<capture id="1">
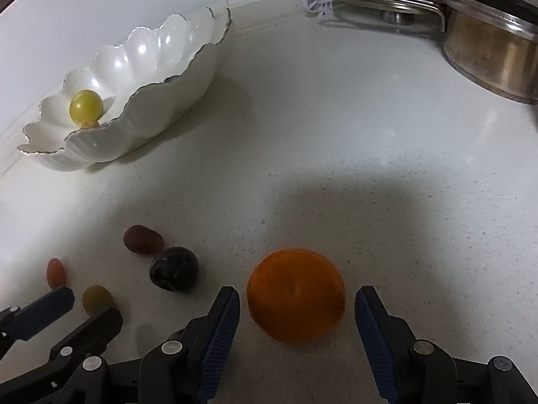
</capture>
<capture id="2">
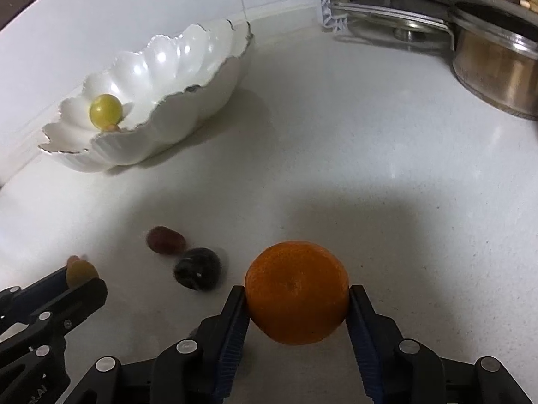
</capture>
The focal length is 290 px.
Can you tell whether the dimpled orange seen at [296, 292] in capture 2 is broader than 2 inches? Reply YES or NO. NO
